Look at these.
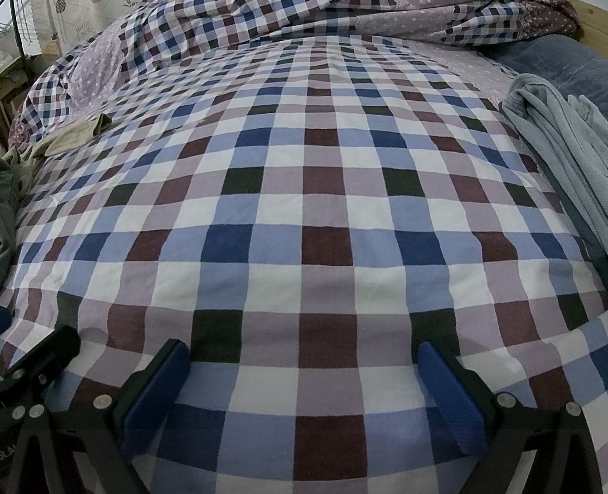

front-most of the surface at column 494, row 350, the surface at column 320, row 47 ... surface at column 494, row 350
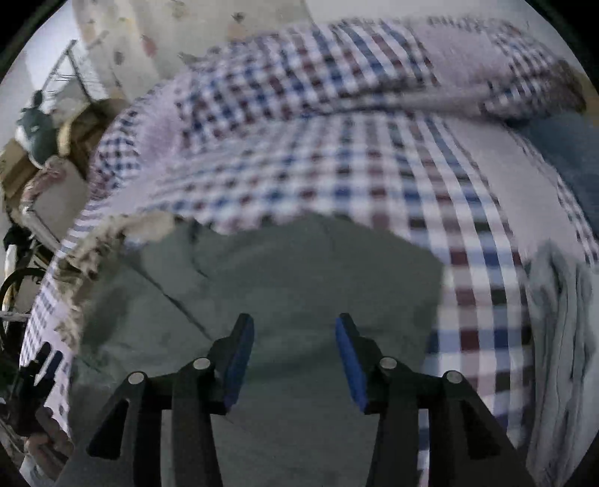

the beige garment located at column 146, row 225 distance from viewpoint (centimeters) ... 37.5
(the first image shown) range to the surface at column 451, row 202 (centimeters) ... 15.3
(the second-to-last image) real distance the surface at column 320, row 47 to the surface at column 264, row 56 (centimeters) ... 10.1
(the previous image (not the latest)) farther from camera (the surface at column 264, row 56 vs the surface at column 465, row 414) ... surface at column 264, row 56
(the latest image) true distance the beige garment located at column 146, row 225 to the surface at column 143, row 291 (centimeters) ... 16.1
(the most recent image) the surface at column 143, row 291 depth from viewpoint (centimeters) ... 28.3
